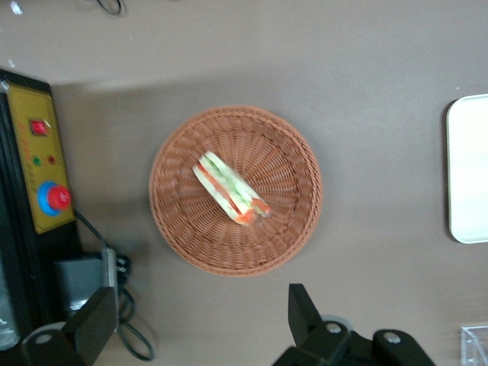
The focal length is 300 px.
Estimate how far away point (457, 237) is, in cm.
54.8
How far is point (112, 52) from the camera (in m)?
0.533
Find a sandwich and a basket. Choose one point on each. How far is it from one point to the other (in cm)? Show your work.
Sandwich: at (230, 191), depth ≈ 45.2 cm
Basket: at (176, 229), depth ≈ 53.6 cm
Gap in the image plane ≈ 12.4 cm
Depth gap = 53.6 - 45.2 = 8.4 cm
Total distance = √(gap in the image plane² + depth gap²) = √(12.4² + 8.4²) = 15.0 cm
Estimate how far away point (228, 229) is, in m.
0.556
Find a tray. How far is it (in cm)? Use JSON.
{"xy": [469, 168], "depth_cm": 53.1}
